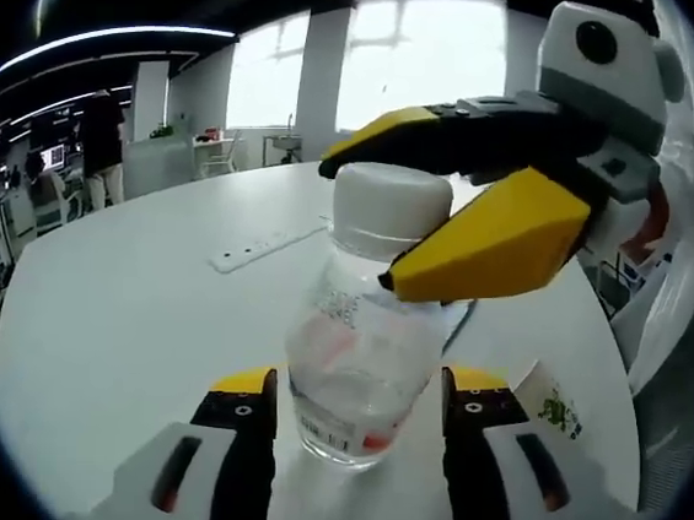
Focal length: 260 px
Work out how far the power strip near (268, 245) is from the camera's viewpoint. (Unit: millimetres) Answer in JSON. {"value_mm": 402}
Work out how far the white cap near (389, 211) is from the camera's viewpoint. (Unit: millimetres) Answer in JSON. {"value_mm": 58}
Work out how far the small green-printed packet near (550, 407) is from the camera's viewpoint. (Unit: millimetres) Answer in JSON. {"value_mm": 112}
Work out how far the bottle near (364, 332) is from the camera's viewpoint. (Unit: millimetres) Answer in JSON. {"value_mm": 69}
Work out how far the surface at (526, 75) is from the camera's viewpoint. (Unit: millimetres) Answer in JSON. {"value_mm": 1434}
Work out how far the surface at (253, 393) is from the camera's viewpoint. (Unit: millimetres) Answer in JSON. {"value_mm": 85}
